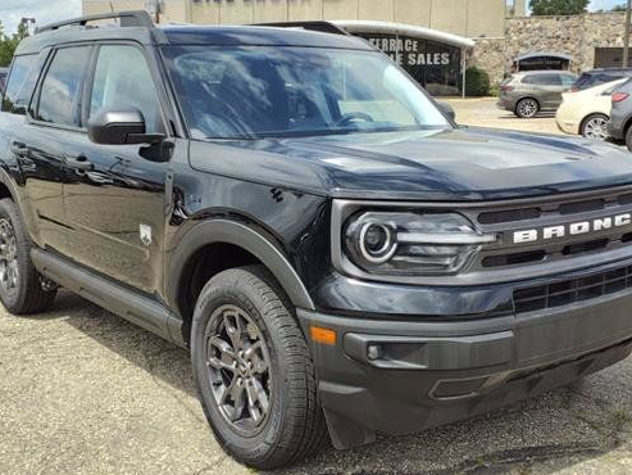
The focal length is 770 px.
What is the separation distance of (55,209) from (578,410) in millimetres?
3118

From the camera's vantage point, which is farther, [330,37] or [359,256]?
[330,37]

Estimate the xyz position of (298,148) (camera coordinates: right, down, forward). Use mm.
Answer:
(-74, -366, 3181)

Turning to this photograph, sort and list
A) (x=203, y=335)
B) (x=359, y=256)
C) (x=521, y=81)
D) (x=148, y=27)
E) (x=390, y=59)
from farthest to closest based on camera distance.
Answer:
(x=521, y=81), (x=390, y=59), (x=148, y=27), (x=203, y=335), (x=359, y=256)

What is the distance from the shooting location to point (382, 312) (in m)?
2.60

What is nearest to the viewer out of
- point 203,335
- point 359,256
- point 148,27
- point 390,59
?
point 359,256

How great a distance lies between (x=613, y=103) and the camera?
12.8 meters

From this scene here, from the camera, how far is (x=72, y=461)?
3381mm

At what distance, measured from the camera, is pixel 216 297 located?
10.4 ft

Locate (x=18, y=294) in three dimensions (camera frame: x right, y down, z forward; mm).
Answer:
(-2044, 392, 5361)

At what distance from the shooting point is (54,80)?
4.89 metres

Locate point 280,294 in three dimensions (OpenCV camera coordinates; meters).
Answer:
(-0.14, 0.22, 2.96)

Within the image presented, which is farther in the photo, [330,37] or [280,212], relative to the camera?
[330,37]

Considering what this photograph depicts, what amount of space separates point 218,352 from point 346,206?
40.9 inches

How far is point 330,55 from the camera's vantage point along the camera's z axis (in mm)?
4319

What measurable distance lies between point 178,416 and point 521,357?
182 centimetres

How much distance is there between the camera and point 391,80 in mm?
4550

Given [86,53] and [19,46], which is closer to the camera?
[86,53]

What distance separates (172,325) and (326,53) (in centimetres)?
176

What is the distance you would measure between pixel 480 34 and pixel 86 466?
43.3m

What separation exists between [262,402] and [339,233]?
2.85ft

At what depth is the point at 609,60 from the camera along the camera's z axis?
4537 cm

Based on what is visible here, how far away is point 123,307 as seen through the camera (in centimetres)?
398
